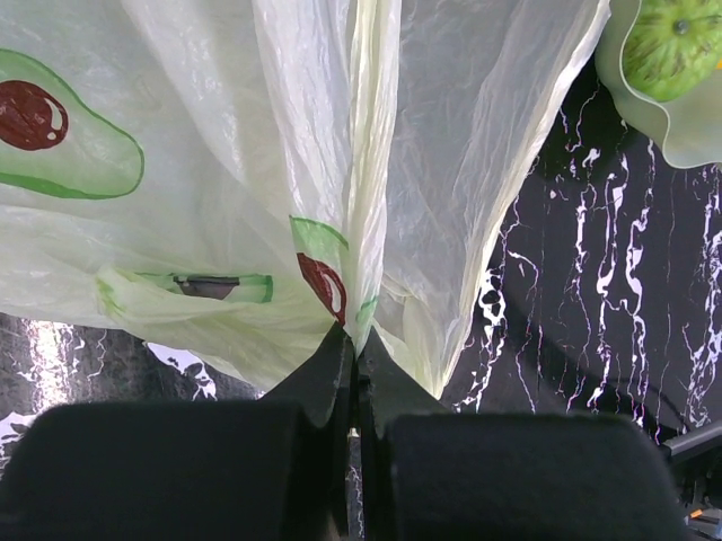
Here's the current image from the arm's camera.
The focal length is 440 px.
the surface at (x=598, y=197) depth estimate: 36.6 cm
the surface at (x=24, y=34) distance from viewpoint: 18.6 cm
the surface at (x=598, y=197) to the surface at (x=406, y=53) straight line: 21.5 cm
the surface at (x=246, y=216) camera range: 21.5 cm
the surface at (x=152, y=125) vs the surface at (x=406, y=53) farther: The surface at (x=406, y=53)
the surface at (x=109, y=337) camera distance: 21.8 cm
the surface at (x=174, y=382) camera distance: 23.4 cm
